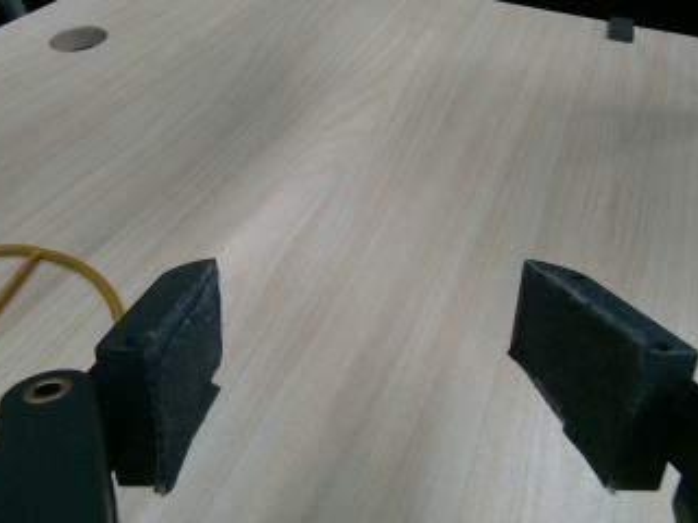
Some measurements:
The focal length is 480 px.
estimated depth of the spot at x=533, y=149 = 0.324 metres
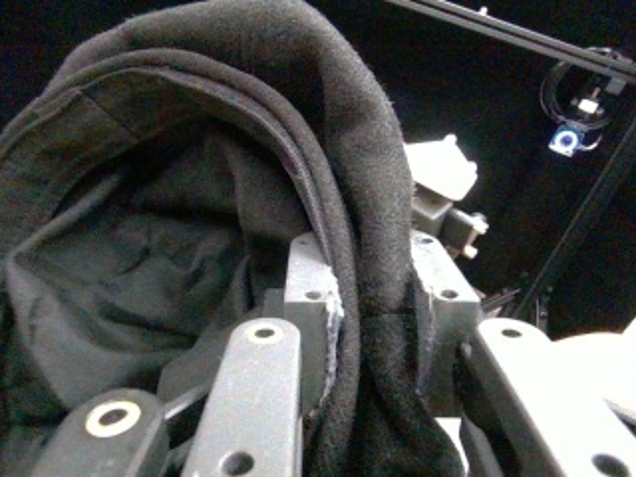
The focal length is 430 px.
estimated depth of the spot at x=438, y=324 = 0.079 metres
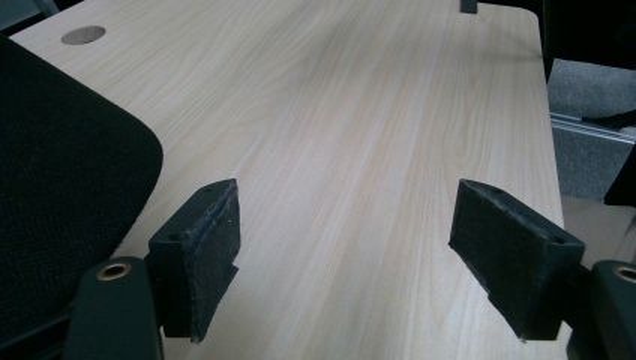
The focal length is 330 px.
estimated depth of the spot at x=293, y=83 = 0.323 metres
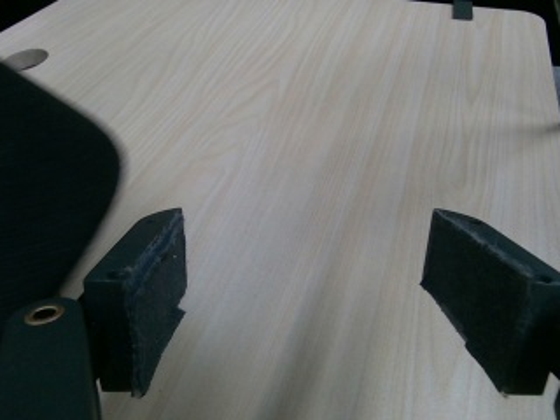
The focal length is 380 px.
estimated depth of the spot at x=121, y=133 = 0.313 metres
